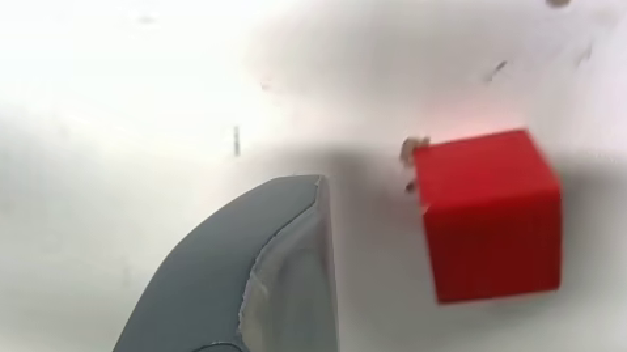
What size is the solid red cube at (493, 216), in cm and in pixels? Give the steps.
Actual size ≈ 5.3 cm
Edge pixels: (481, 137), (505, 295)
Apparent size = √((505 - 481)² + (295 - 137)²) = 160 px
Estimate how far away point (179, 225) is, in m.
0.21
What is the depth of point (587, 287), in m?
0.21
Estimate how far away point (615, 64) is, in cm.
16.0
